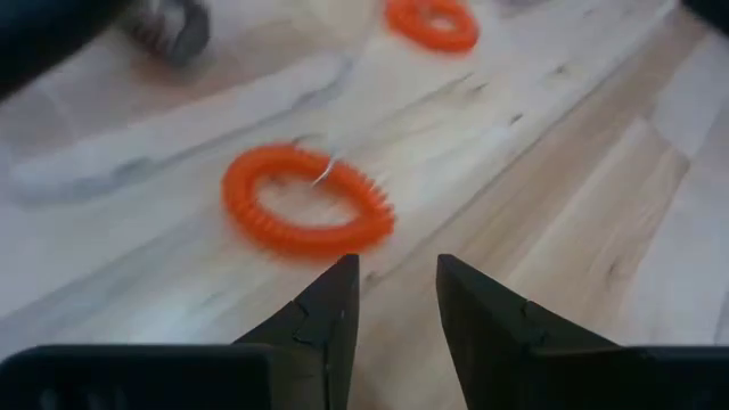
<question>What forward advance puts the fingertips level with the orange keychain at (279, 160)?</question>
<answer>36 millimeters</answer>
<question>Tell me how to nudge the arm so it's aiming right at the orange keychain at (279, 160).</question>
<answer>Left 42 millimeters, up 26 millimeters</answer>
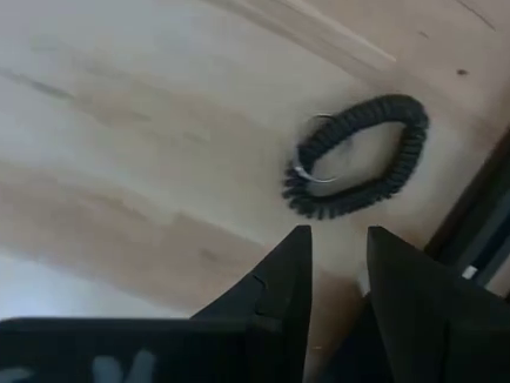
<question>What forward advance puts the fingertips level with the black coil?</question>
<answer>42 millimeters</answer>
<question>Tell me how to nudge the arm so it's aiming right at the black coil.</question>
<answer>Right 22 millimeters, up 29 millimeters</answer>
